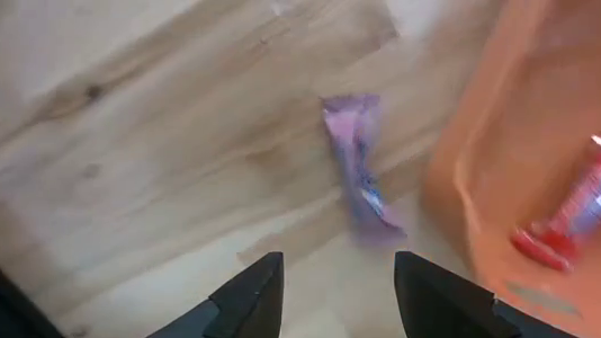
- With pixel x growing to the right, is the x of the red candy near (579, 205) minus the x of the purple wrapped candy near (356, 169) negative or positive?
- positive
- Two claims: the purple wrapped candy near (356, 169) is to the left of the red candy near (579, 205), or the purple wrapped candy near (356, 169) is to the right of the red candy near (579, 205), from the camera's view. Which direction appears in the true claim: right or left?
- left
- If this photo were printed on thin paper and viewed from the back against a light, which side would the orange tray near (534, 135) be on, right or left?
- left
